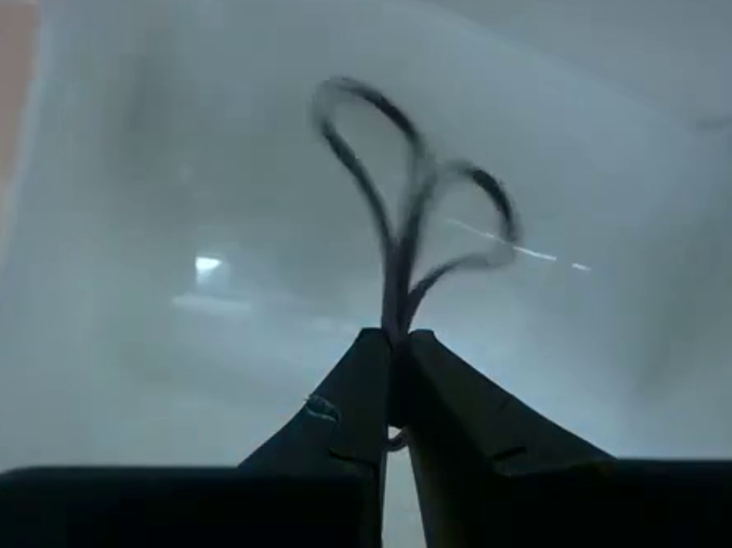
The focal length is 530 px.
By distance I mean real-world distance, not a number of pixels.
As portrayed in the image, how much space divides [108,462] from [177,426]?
0.076ft

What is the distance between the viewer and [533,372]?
0.176 m

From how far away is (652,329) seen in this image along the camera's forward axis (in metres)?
0.180

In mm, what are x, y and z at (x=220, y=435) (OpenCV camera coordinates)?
(-45, 50, 164)

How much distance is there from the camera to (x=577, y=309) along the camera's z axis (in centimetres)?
17.3

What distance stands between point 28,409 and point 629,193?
0.625ft

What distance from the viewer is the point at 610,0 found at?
0.145m

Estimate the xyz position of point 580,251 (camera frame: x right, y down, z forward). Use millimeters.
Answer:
(67, -7, 168)

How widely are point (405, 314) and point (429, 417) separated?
7.4 centimetres

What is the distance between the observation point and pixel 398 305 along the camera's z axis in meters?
0.157

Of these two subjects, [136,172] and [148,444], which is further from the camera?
[148,444]

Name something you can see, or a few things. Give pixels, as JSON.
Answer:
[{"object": "thin dark brown-black rubber band", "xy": [411, 188]}]

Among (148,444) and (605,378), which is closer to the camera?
(148,444)

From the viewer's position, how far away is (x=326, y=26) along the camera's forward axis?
0.139m

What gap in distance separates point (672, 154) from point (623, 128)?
20mm

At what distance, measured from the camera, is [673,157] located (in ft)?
0.546

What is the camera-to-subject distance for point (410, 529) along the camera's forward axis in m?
0.187

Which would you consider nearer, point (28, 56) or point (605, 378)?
point (28, 56)
